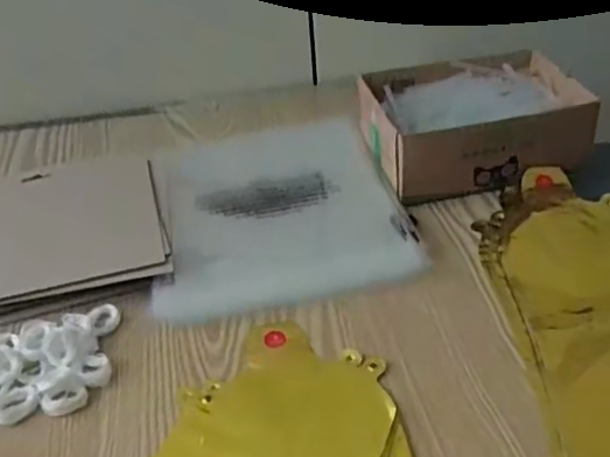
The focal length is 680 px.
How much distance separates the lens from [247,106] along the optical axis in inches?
30.79

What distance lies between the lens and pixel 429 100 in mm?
645

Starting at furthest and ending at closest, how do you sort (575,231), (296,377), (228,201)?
1. (228,201)
2. (575,231)
3. (296,377)

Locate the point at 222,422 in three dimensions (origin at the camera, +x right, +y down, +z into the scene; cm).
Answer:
(-5.2, 12.2, 43.0)

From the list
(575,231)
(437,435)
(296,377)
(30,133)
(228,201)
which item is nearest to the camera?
(437,435)

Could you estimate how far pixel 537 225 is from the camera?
21.68 inches

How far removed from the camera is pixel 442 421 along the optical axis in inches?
16.50

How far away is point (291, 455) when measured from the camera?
40.6 centimetres

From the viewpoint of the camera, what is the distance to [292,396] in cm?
44.3

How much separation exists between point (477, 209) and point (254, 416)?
277 millimetres

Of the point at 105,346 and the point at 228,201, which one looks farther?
the point at 228,201

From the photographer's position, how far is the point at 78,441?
16.90 inches

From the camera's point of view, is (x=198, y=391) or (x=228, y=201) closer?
(x=198, y=391)

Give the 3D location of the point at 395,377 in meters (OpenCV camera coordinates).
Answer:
(0.060, 0.098, 0.447)

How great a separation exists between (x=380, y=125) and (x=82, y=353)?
31.5cm

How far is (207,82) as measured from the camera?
1.130 m

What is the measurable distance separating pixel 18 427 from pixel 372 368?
0.229 meters

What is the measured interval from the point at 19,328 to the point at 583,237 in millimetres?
430

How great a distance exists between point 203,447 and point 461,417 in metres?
0.160

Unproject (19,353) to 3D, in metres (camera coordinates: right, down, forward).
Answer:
(-0.194, 0.085, 0.473)

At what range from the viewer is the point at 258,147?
0.690m

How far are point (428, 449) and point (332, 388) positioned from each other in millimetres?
74

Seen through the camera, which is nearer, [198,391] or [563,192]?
[198,391]
